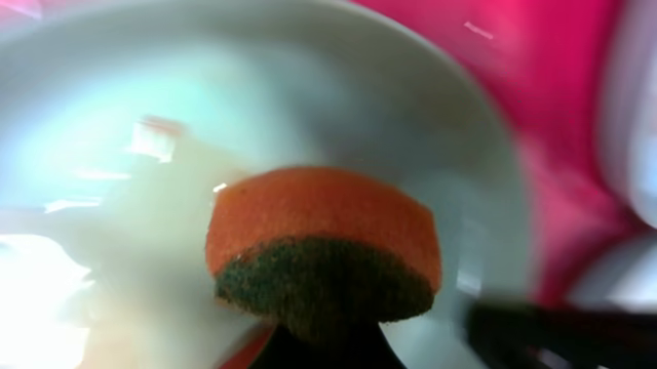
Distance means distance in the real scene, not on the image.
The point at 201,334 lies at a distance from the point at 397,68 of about 0.101 metres.
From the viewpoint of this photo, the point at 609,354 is 0.096 metres away.
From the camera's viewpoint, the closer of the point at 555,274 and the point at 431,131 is the point at 431,131.
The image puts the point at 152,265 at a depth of 0.093 metres.
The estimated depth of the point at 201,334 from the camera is 0.103 metres.
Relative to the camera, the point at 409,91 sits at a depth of 0.101 metres.
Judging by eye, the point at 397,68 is 0.098 metres from the camera.
